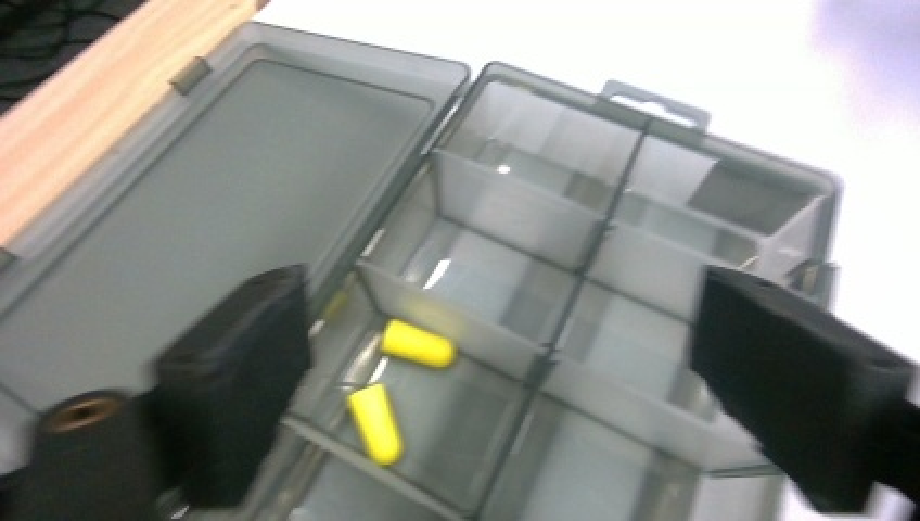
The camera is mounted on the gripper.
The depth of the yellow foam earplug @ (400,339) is 0.165 m.
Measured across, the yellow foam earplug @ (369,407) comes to 0.012 m.
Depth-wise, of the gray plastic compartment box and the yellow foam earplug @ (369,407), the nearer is the yellow foam earplug.
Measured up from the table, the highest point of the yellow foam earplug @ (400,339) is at 0.026 m.
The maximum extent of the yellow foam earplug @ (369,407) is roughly 0.025 m.
